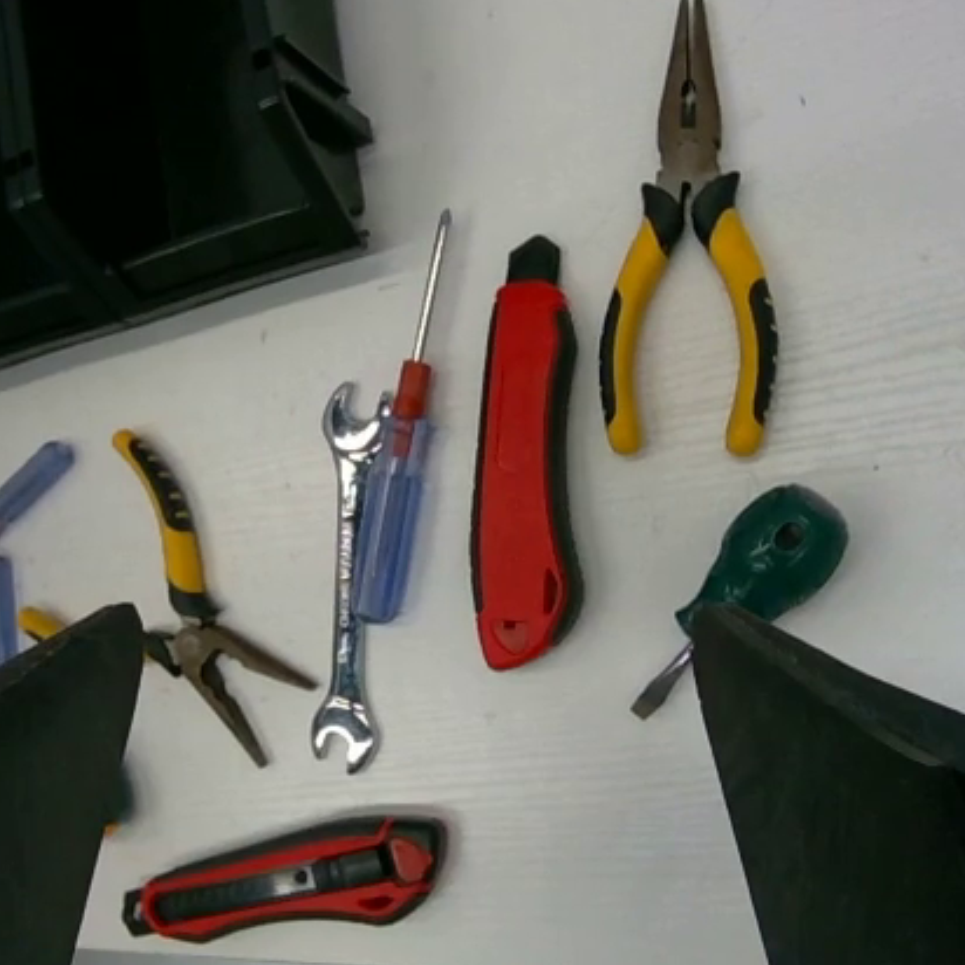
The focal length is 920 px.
Which of the level screwdriver @ column 50, row 462 or the blue-handled screwdriver @ column 394, row 490 could be slid left, as the camera sees it, without getting any closer to the other?
1: the blue-handled screwdriver 2: the level screwdriver
2
In 'from the camera, the level screwdriver @ column 50, row 462 is on the ___ of the blue-handled screwdriver @ column 394, row 490', which option is correct, right or left?
1: left 2: right
1
